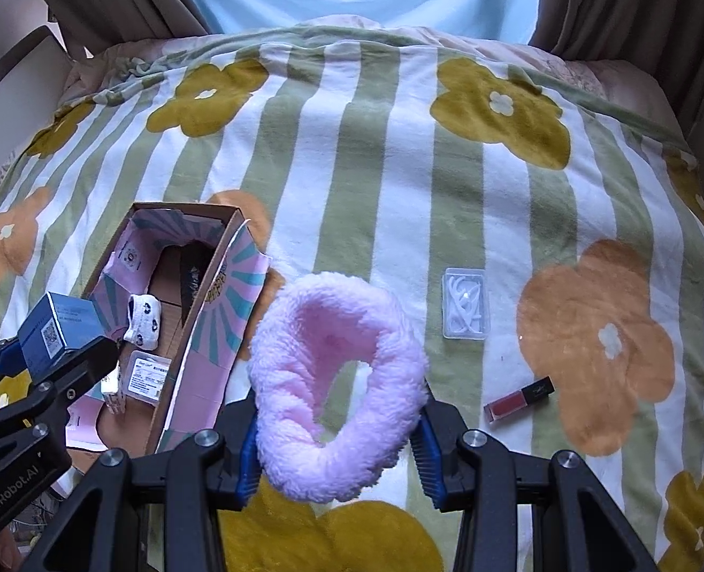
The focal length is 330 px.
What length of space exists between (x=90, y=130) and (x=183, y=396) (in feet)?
2.608

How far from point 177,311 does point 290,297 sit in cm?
34.3

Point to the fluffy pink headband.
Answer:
(337, 393)

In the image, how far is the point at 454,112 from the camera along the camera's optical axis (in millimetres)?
448

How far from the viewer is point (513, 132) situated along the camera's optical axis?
1.414 ft

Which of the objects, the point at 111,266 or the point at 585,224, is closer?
the point at 111,266

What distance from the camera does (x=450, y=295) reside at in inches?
14.57

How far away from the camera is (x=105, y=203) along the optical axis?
45.3 cm

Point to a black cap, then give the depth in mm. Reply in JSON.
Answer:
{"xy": [540, 389], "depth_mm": 301}

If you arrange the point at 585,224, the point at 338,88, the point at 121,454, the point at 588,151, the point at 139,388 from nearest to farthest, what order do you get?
the point at 121,454 → the point at 139,388 → the point at 585,224 → the point at 588,151 → the point at 338,88

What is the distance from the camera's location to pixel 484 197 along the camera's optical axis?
0.396 meters

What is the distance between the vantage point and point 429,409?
0.087 meters

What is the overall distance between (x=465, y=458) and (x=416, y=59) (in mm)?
654

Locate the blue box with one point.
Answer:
(64,326)

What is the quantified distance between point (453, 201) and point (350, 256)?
0.511ft

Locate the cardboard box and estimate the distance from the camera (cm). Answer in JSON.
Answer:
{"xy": [208, 312], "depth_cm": 29.0}

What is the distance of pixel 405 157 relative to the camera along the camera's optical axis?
424mm

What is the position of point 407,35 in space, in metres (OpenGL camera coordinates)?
(0.121, 0.518, -0.524)

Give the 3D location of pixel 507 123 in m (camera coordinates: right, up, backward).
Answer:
(0.253, 0.261, -0.436)

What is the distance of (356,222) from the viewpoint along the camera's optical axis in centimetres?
41.5

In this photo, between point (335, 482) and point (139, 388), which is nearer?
point (335, 482)

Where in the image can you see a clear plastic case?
(465, 304)
